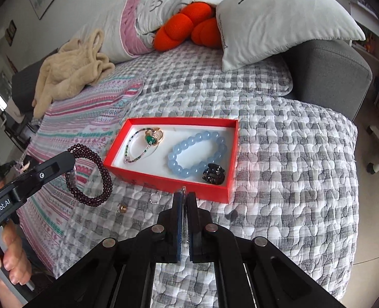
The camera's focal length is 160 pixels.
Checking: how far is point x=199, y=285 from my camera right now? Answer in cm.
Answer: 14.0 cm
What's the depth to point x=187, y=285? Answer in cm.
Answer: 14.2 cm
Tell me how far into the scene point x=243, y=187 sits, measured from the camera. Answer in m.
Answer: 0.200 m
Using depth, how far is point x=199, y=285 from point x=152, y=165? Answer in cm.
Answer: 17.1 cm
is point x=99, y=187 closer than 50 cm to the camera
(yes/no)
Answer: Yes
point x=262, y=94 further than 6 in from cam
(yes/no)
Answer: Yes
